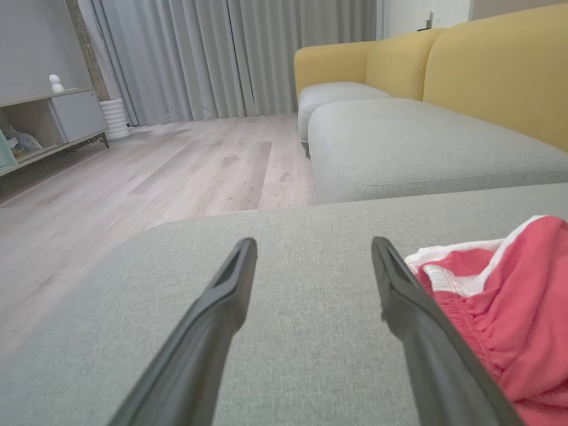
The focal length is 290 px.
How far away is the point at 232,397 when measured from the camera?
0.595 feet

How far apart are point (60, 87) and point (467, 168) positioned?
296.1 cm

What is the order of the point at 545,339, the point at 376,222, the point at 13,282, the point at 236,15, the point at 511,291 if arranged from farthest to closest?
the point at 236,15 → the point at 13,282 → the point at 376,222 → the point at 511,291 → the point at 545,339

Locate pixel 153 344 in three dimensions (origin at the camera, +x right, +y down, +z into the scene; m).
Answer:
(-0.103, 0.104, 0.232)

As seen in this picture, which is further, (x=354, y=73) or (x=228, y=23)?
(x=228, y=23)

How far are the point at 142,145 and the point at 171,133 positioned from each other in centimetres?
45.2

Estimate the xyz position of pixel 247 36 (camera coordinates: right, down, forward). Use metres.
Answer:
(-0.396, -1.915, 3.236)

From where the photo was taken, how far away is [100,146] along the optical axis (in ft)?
9.243

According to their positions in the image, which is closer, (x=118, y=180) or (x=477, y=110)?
(x=477, y=110)

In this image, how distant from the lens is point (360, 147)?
72.3 centimetres

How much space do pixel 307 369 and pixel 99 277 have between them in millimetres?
277

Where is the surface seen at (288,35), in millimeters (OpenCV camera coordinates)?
(52, -1947, 3227)

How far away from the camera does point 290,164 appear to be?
1.785 m

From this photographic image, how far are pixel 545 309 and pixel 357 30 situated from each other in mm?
3747

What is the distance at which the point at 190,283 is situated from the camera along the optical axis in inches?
11.59

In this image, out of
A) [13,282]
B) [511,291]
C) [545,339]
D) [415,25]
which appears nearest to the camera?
[545,339]

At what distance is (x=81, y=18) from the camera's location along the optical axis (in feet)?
8.644

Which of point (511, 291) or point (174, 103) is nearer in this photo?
point (511, 291)

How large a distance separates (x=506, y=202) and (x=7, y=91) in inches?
117.23

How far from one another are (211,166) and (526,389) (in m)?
1.900

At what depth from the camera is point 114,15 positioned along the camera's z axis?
124.69 inches

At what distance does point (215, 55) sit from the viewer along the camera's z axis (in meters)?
3.319

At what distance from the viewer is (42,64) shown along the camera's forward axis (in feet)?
8.038
